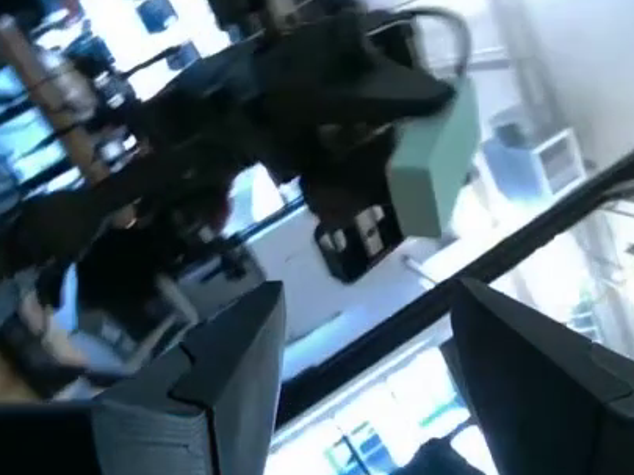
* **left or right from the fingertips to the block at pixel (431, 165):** right
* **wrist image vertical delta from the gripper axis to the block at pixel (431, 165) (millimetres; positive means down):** -11
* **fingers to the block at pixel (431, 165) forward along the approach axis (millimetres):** 76
